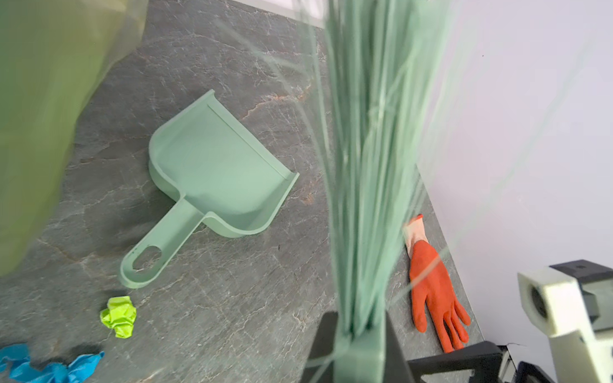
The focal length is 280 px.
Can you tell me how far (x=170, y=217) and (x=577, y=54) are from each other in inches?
24.62

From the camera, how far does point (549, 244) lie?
474 millimetres

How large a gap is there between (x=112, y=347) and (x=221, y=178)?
0.162 meters

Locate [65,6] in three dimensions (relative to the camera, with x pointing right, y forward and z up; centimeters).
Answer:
(-7.2, 9.4, 5.3)

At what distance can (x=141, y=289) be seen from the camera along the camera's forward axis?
273 millimetres

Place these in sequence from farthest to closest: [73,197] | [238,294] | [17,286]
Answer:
[238,294] > [73,197] > [17,286]

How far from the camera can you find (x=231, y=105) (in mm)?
375

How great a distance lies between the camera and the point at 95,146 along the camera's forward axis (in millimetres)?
285

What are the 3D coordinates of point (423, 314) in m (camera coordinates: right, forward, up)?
(0.184, 0.432, -0.179)

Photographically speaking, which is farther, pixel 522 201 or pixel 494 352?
pixel 522 201

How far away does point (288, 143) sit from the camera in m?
0.408

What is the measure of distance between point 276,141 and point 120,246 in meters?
0.202

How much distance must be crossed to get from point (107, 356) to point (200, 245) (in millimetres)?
99

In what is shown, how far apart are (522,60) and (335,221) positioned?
1.932 ft

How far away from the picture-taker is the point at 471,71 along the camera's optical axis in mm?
519

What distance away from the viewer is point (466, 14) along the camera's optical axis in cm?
50.5

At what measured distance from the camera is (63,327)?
24.3 centimetres

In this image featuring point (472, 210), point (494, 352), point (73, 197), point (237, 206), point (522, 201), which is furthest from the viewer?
point (472, 210)

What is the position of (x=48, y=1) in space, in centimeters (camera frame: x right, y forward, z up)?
(-7.1, 8.6, 5.0)

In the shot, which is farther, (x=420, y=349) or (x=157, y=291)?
(x=420, y=349)

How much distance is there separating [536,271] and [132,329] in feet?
0.993

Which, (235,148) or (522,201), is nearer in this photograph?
(235,148)

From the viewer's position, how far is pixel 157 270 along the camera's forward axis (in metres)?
0.245
